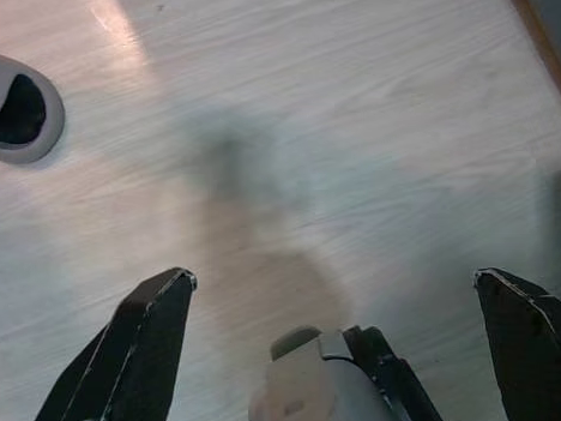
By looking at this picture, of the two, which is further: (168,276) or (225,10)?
(225,10)

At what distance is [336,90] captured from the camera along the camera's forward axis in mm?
572

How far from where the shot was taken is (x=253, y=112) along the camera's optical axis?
1.869 feet

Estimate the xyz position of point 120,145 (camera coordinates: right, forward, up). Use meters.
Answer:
(-0.184, 0.568, 0.075)

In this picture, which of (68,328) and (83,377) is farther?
(68,328)

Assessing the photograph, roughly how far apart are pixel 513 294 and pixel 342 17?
0.556 meters

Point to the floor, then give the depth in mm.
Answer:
(308, 101), 571 mm

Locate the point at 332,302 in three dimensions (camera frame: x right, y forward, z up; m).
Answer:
(0.058, 0.540, -0.102)

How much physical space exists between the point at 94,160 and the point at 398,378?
0.448 m

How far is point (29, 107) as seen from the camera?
553 mm

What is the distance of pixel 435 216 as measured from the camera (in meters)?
0.553

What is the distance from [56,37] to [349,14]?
353 millimetres

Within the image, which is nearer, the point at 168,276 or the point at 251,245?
the point at 168,276

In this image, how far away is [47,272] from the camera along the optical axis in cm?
54.6

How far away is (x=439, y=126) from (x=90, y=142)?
16.01 inches

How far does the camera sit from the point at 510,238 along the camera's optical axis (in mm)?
550

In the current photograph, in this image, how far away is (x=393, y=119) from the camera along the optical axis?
22.29 inches

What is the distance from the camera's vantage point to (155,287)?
0.097m
